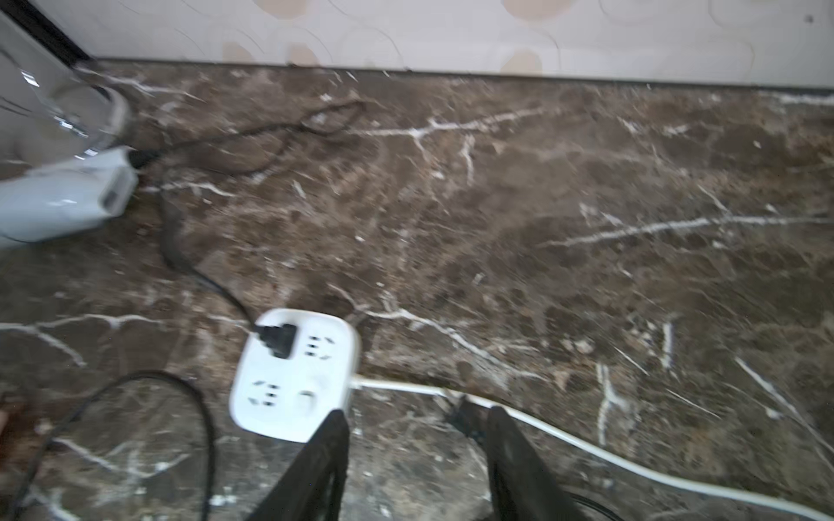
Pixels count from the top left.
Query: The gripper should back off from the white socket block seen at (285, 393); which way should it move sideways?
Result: right
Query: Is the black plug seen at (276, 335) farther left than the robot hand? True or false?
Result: true
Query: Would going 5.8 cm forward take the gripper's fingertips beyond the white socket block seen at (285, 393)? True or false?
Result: false
